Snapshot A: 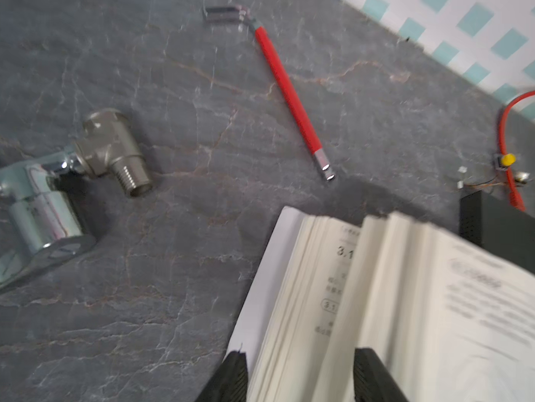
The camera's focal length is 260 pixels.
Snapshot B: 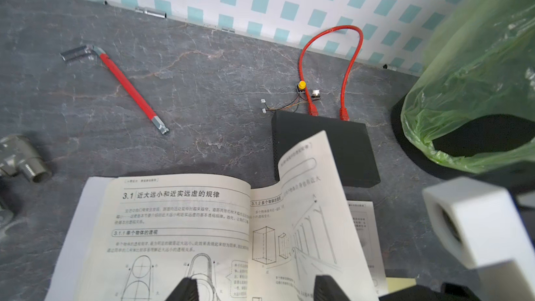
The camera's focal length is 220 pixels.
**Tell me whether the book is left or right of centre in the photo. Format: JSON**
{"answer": "left"}

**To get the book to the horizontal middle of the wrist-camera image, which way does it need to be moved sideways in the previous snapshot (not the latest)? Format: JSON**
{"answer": "left"}

